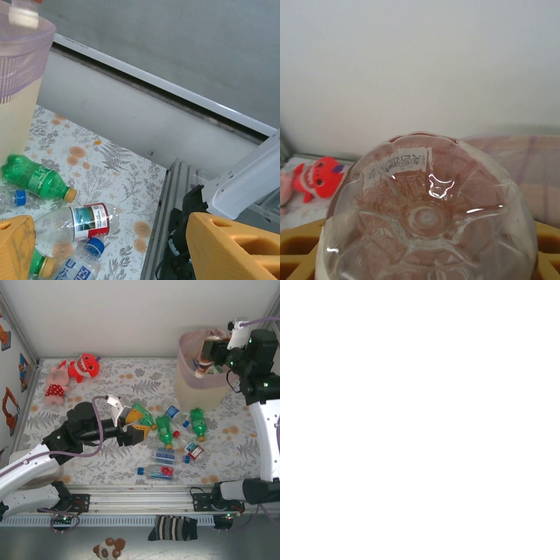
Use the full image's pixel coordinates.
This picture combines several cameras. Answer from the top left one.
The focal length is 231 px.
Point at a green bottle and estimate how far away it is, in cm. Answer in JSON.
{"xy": [35, 178], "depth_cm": 45.6}
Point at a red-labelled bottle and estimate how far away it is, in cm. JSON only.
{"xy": [79, 224], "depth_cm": 39.8}
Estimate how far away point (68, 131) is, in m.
0.70
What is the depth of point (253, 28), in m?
0.56
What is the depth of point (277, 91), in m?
0.61
